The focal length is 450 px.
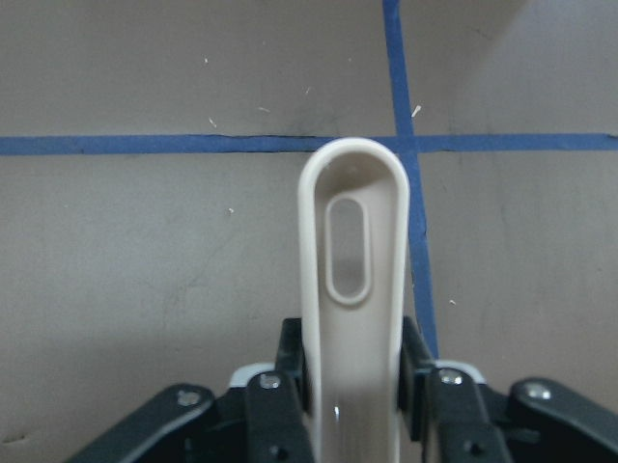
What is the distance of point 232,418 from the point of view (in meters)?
0.103

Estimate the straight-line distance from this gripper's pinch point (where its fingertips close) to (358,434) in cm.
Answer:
3.4

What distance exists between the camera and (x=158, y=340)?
21.4cm

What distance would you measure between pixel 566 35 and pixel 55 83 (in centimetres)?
29.2

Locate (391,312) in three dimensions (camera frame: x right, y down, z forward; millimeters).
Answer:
(24, 26, 144)

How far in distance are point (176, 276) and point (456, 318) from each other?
142 millimetres

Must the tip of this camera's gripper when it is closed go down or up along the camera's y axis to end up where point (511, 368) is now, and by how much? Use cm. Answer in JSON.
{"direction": "down", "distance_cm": 3.2}

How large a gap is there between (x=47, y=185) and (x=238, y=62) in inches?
4.58

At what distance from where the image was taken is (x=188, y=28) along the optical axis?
24.6 centimetres

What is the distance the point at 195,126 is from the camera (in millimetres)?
236

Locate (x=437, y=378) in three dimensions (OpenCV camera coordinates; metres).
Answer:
(0.030, 0.036, 0.111)

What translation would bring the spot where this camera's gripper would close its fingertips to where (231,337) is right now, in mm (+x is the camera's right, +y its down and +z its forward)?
(-53, 13, 58)

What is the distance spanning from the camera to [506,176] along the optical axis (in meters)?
0.249

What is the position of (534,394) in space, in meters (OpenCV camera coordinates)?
(0.049, 0.037, 0.102)

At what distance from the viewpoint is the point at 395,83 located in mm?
253

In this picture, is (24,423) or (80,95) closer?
(24,423)

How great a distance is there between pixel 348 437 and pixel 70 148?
0.622ft

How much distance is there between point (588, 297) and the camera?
0.241m

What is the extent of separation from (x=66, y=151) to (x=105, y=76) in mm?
45

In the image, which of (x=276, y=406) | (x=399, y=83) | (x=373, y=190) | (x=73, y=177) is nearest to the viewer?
(x=276, y=406)

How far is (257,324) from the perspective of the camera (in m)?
0.220

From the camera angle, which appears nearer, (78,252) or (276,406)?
(276,406)

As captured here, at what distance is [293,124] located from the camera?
0.242m

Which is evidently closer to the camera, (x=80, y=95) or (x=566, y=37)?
(x=80, y=95)

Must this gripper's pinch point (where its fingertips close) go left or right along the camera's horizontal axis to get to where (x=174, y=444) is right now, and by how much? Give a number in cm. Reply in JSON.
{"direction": "left", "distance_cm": 4.1}

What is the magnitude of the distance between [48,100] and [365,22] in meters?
0.176

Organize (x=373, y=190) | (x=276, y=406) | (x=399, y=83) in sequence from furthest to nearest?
(x=399, y=83) → (x=373, y=190) → (x=276, y=406)
